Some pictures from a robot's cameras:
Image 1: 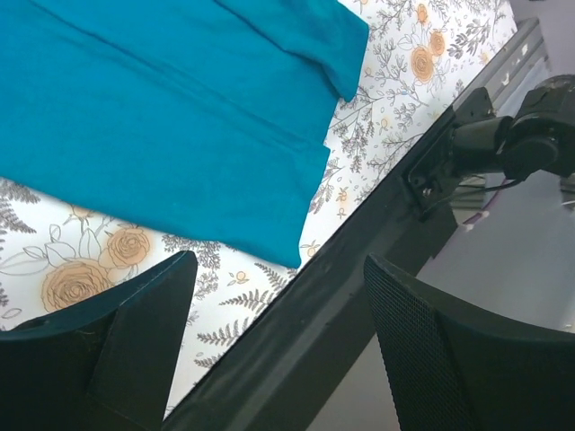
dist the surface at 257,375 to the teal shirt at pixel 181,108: 0.226 m
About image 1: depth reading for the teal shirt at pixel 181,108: 0.253 m
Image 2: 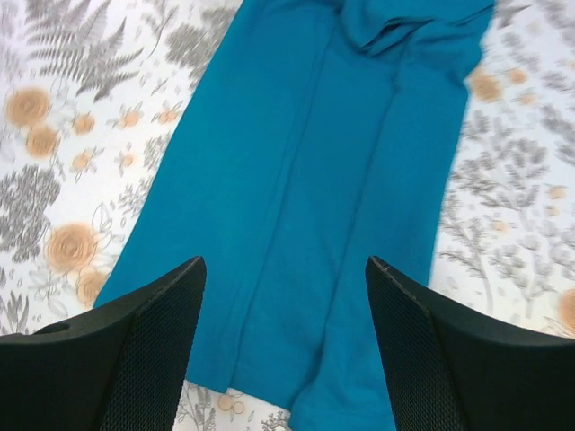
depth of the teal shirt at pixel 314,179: 0.313 m
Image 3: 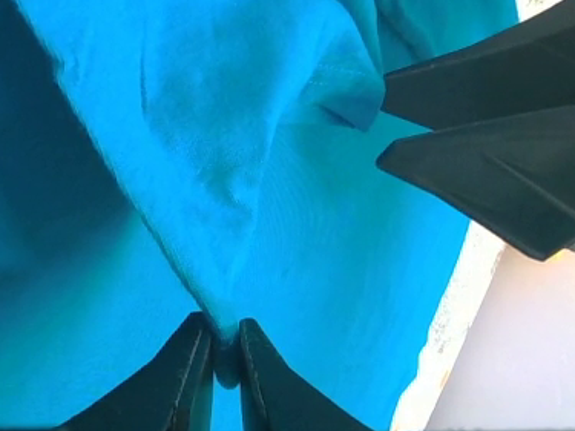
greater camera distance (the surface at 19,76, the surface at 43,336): the surface at 43,336
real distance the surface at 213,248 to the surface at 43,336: 0.052 m
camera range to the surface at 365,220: 0.330 m
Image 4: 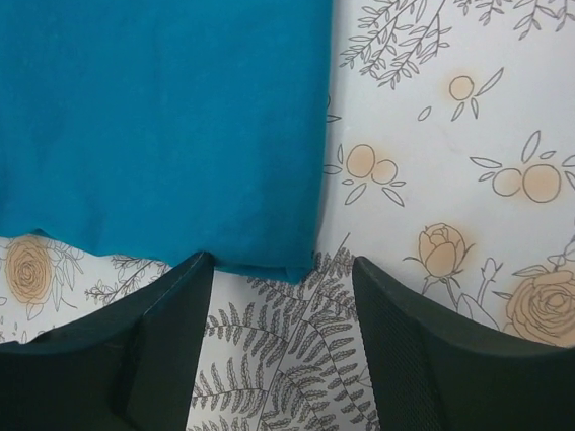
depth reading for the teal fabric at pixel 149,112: 0.172 m
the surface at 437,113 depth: 0.143 m
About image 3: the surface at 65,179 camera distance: 0.140 m
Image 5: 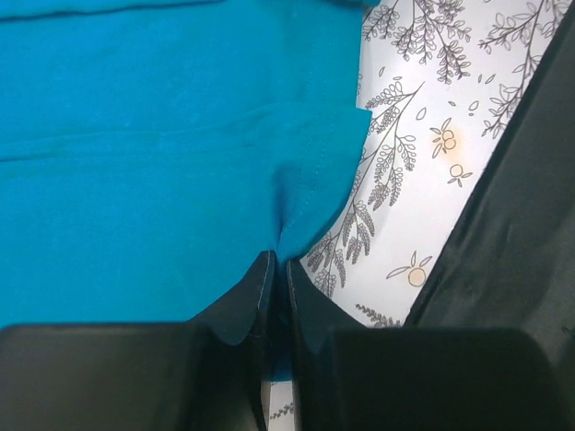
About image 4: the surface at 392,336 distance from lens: 0.091 m
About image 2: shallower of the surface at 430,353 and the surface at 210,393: the surface at 430,353
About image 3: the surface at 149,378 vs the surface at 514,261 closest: the surface at 149,378
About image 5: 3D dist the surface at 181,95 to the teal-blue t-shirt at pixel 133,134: 0.030 m
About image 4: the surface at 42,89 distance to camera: 0.189 m
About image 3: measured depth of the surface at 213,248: 0.145 m
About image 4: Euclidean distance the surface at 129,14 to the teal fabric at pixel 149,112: 0.045 m
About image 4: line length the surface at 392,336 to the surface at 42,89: 0.195 m
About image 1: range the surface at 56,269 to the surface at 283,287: 0.172 m
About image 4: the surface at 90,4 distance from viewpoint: 0.179 m
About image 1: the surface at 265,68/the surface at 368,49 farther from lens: the surface at 368,49
